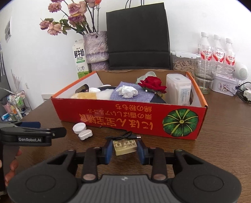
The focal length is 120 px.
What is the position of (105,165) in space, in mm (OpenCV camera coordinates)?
(-31, 98, 162)

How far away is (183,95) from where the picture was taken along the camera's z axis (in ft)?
0.726

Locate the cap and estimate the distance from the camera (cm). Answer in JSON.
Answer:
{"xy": [78, 127], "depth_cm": 22.8}

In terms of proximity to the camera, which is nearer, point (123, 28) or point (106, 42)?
point (123, 28)

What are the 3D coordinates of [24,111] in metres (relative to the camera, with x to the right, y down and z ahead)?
(-1.603, 0.101, 1.394)

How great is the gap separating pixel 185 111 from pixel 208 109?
0.169 m

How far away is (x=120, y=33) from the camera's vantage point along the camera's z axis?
437 mm

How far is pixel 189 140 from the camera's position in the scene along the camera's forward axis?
18.4 cm

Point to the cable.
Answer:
[124,136]

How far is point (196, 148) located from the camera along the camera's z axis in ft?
0.548

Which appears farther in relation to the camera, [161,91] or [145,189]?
[161,91]

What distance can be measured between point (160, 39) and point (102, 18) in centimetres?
35.1

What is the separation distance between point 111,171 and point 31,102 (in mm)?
1763

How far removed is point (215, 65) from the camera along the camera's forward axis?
29.4 cm

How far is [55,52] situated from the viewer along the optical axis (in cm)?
74.5

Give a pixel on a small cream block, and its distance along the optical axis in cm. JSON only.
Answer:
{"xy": [124, 148], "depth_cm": 12.7}

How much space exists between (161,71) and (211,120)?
0.213 metres

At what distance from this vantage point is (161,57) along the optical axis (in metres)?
0.413

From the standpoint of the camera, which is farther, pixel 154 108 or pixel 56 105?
pixel 56 105

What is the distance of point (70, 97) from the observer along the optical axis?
0.286m
